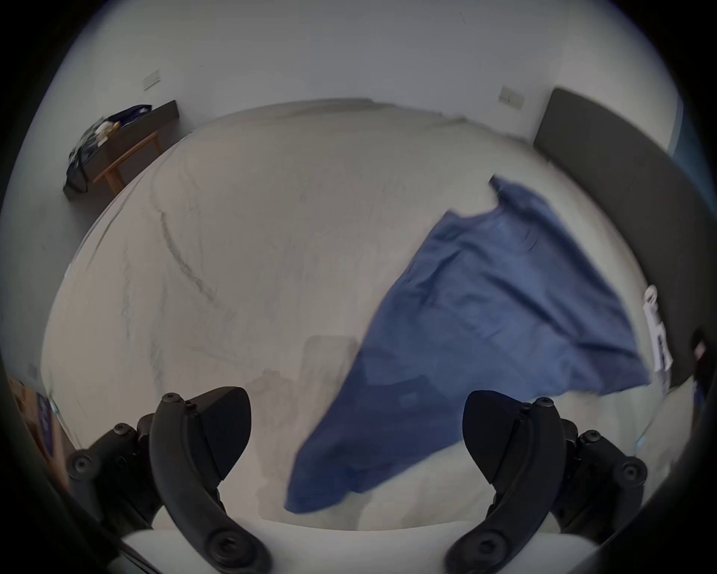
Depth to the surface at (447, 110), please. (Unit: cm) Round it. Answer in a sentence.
The depth of the surface at (447, 110) is 50 centimetres.

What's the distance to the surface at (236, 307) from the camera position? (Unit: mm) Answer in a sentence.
From the viewpoint of this photo, the surface at (236, 307) is 178 millimetres away.

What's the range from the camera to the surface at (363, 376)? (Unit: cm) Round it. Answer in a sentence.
The camera sees the surface at (363, 376) at a depth of 15 centimetres.

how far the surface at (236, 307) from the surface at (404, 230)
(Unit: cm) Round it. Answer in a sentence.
The surface at (236, 307) and the surface at (404, 230) are 19 centimetres apart.

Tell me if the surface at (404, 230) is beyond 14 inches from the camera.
No

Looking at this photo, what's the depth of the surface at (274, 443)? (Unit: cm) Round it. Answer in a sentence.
The range from the camera to the surface at (274, 443) is 12 centimetres.

